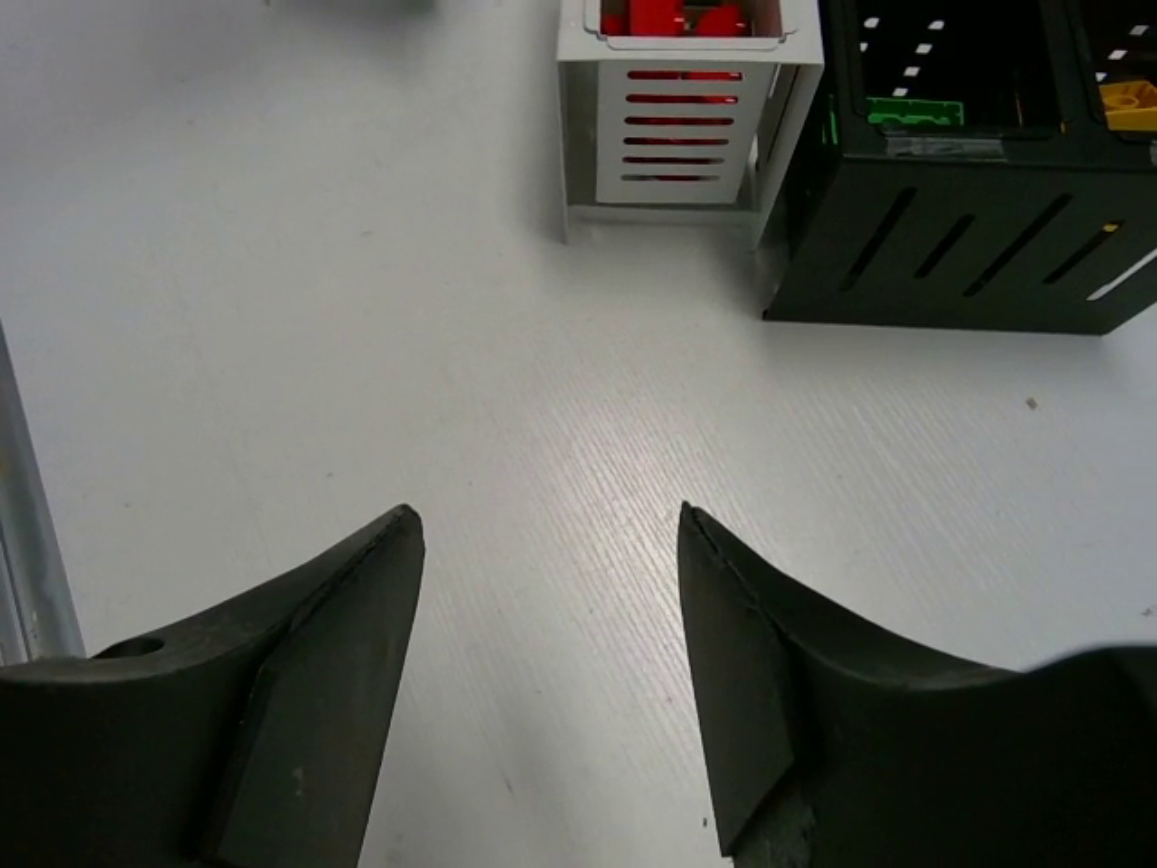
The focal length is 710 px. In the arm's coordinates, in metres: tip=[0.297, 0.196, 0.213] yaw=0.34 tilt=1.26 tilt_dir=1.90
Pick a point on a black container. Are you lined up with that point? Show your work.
Black container: pixel (989, 207)
Spot straight below the gripper: (557, 633)
Gap right in the image ≈ 0.175 m
Gap up in the image ≈ 0.158 m
Image right, in the arm's axes = (cos(yaw), sin(yaw)) = (cos(0.34), sin(0.34)) = (0.943, 0.333)
Image up, in the arm's axes = (-sin(yaw), cos(yaw)) = (-0.333, 0.943)
Move = gap right × image right + gap up × image up = 0.175 × (0.943, 0.333) + 0.158 × (-0.333, 0.943) = (0.112, 0.207) m
Goal = tip + move = (0.297, 0.196) + (0.112, 0.207) = (0.409, 0.403) m
Distance to move = √(0.112² + 0.207²) = 0.235 m
Lined up (within 0.02 m)? 0.235 ≥ 0.02, so no
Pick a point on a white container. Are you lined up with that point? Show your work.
White container: pixel (648, 158)
Spot straight below the gripper: (557, 633)
Gap right in the image ≈ 0.041 m
Gap up in the image ≈ 0.222 m
Image right, in the arm's axes = (cos(yaw), sin(yaw)) = (cos(0.34), sin(0.34)) = (0.943, 0.333)
Image up, in the arm's axes = (-sin(yaw), cos(yaw)) = (-0.333, 0.943)
Move = gap right × image right + gap up × image up = 0.041 × (0.943, 0.333) + 0.222 × (-0.333, 0.943) = (-0.035, 0.223) m
Goal = tip + move = (0.297, 0.196) + (-0.035, 0.223) = (0.262, 0.419) m
Distance to move = √((-0.035)² + 0.223²) = 0.226 m
Lined up (within 0.02 m)? 0.226 ≥ 0.02, so no
